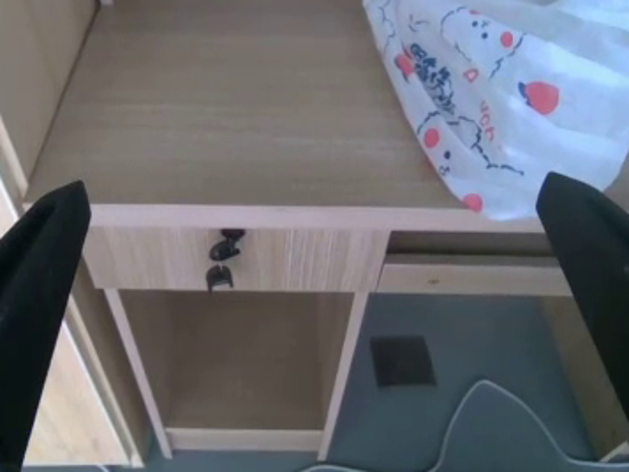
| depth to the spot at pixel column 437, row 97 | 49 cm |
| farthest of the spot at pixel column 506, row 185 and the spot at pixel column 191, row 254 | The spot at pixel column 191, row 254 |
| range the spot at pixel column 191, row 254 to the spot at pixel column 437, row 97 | 25 cm |
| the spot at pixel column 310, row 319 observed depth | 103 cm |
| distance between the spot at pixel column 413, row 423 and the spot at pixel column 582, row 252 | 101 cm |
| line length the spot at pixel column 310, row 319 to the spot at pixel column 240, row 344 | 13 cm |
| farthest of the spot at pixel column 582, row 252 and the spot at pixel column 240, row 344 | The spot at pixel column 240, row 344 |
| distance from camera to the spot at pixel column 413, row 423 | 106 cm |
